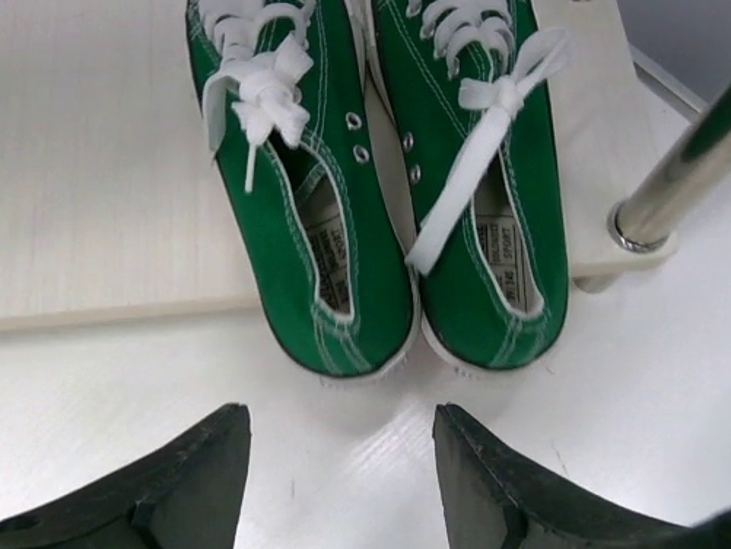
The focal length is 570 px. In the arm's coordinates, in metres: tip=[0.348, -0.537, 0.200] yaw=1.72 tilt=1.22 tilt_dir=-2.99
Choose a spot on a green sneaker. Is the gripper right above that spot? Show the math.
Green sneaker: pixel (276, 57)
Spot straight below the gripper: (354, 485)
Gap right in the image ≈ -0.025 m
Gap up in the image ≈ 0.133 m
Image right, in the arm's axes = (cos(yaw), sin(yaw)) = (cos(1.72), sin(1.72)) = (-0.149, 0.989)
Image up, in the arm's axes = (-sin(yaw), cos(yaw)) = (-0.989, -0.149)
Move = gap right × image right + gap up × image up = -0.025 × (-0.149, 0.989) + 0.133 × (-0.989, -0.149) = (-0.128, -0.045) m
Goal = tip + move = (0.348, -0.537) + (-0.128, -0.045) = (0.220, -0.582) m
Distance to move = √((-0.128)² + (-0.045)²) = 0.136 m
Lined up (within 0.02 m)? 0.136 ≥ 0.02, so no
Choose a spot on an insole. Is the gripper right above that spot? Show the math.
Insole: pixel (499, 234)
Spot straight below the gripper: (354, 485)
Gap right in the image ≈ 0.059 m
Gap up in the image ≈ 0.083 m
Image right, in the arm's axes = (cos(yaw), sin(yaw)) = (cos(1.72), sin(1.72)) = (-0.149, 0.989)
Image up, in the arm's axes = (-sin(yaw), cos(yaw)) = (-0.989, -0.149)
Move = gap right × image right + gap up × image up = 0.059 × (-0.149, 0.989) + 0.083 × (-0.989, -0.149) = (-0.091, 0.046) m
Goal = tip + move = (0.348, -0.537) + (-0.091, 0.046) = (0.257, -0.491) m
Distance to move = √((-0.091)² + 0.046²) = 0.102 m
Lined up (within 0.02 m)? 0.102 ≥ 0.02, so no
